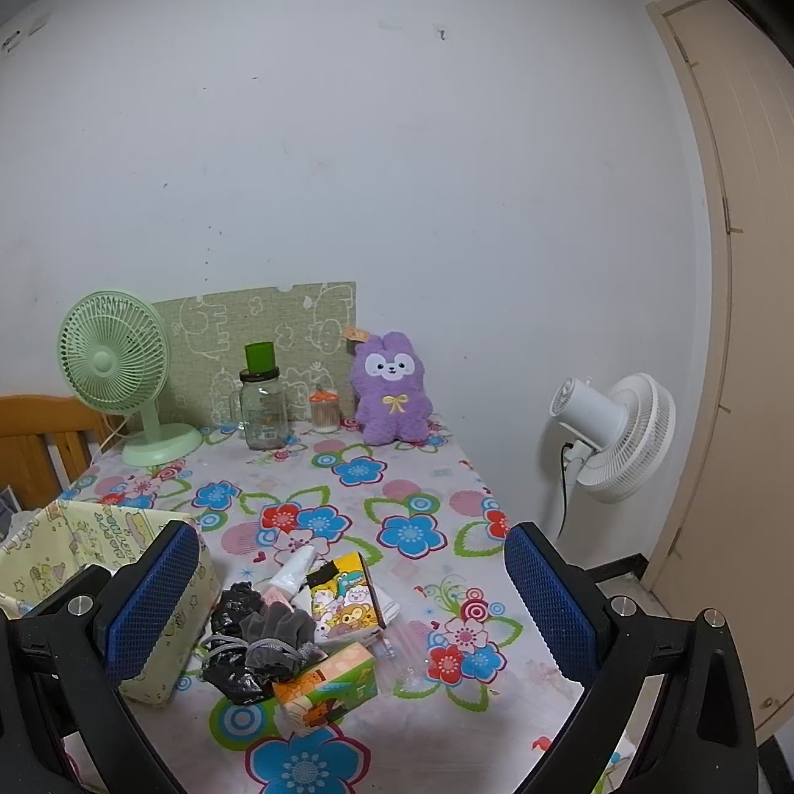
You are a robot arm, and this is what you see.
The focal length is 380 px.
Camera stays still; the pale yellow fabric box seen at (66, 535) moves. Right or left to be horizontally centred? right
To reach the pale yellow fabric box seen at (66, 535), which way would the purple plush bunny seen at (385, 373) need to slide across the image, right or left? left
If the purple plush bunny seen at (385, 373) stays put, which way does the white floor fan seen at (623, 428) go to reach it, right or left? left
